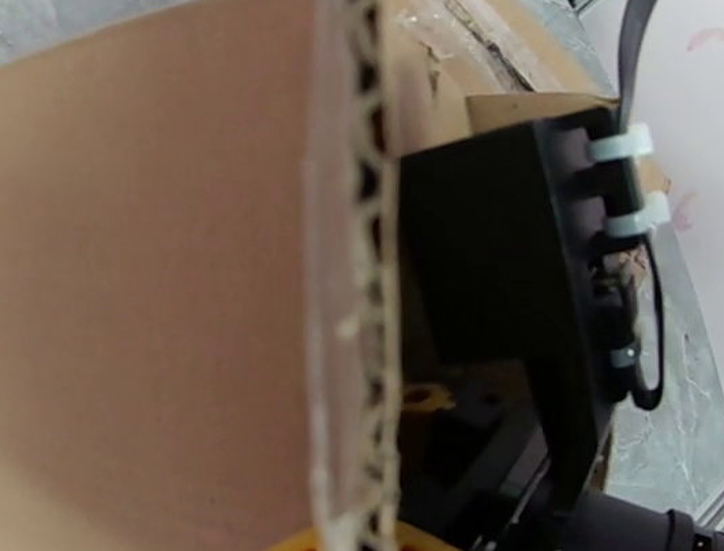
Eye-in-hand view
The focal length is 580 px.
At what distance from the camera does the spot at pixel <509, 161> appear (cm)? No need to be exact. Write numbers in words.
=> nine centimetres
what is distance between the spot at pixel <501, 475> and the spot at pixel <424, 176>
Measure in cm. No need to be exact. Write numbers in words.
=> seven centimetres
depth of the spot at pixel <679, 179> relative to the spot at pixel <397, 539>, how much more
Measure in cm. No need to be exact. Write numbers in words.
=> sixty centimetres
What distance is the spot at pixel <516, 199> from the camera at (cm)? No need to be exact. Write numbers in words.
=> ten centimetres
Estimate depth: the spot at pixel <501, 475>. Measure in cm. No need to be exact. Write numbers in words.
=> thirteen centimetres
